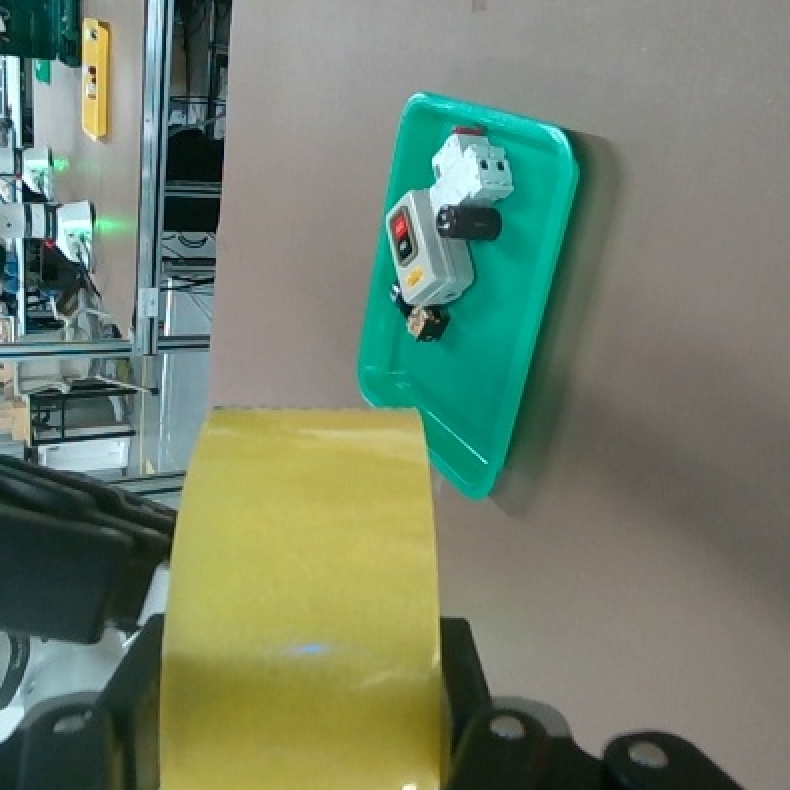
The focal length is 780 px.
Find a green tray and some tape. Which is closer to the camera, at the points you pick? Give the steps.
Green tray: at (465, 379), depth ≈ 75.3 cm
Tape: at (301, 675), depth ≈ 13.2 cm
Compare the depths: 13.2 < 75.3
Closer: tape
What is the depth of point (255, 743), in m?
0.131
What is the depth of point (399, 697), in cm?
13.1
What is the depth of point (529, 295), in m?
0.645
